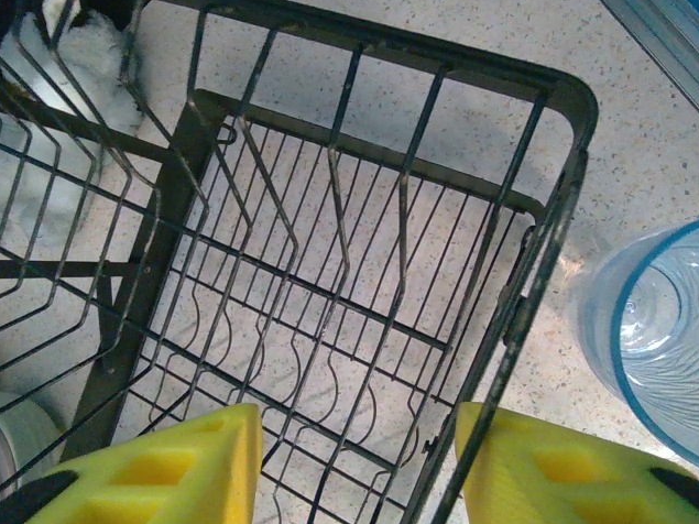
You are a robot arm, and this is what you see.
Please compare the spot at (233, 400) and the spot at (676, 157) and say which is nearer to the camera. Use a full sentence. Between the spot at (233, 400) and the spot at (676, 157), the lens is nearest to the spot at (676, 157).
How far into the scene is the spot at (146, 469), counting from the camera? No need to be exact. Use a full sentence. Looking through the camera, the spot at (146, 469) is about 3 inches away.
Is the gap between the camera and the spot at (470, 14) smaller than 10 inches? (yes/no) No.
